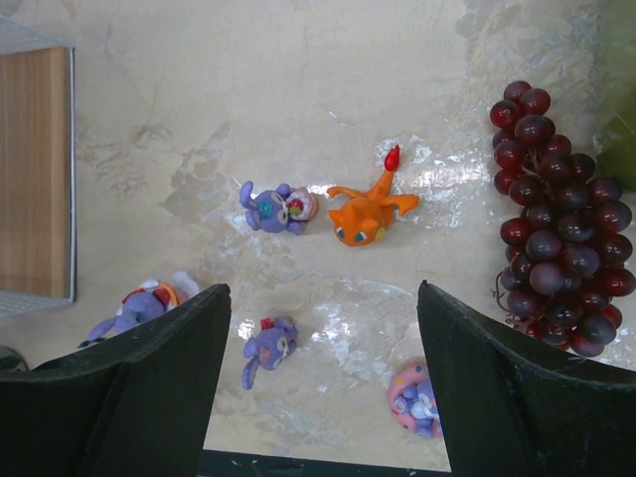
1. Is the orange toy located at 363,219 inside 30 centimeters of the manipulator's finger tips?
Yes.
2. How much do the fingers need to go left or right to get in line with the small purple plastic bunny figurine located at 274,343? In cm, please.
Left 4.2 centimeters.
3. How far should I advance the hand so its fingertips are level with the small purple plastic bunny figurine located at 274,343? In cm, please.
Approx. 6.6 centimeters.
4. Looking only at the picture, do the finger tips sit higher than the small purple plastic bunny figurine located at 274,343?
Yes.
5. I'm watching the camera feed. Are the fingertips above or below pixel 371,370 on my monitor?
Above.
